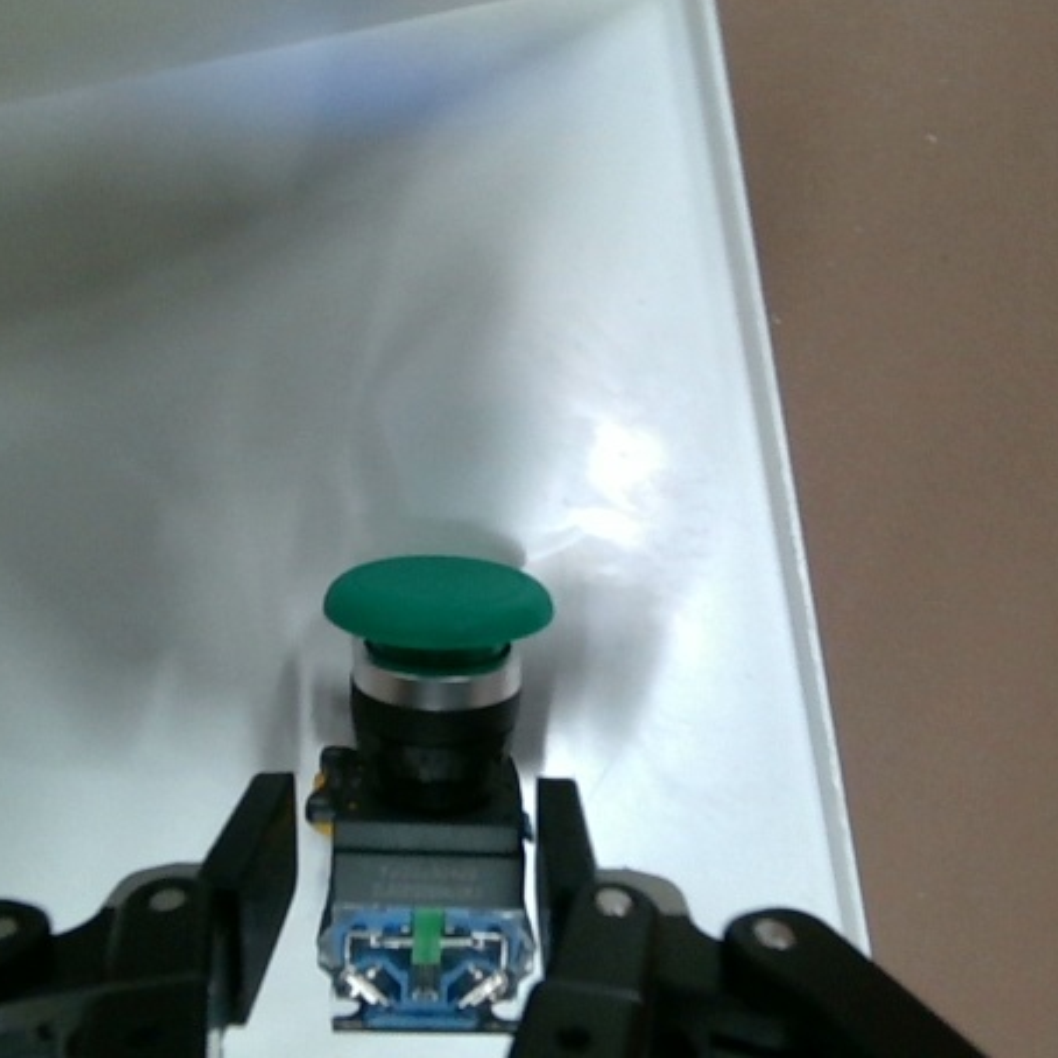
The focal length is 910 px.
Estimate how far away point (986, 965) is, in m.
0.273
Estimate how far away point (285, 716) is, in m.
0.186
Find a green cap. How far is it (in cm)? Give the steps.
Position in the image: (397, 602)
Edge pixels: (325, 602), (551, 602)
Span in pixels = 551 - 325 = 226 px
Physical span ~ 3.8 cm
Depth = focal length * physical span / span in pixels = 910 * 3.8 / 226 = 15.3 cm
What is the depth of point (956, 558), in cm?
25.7
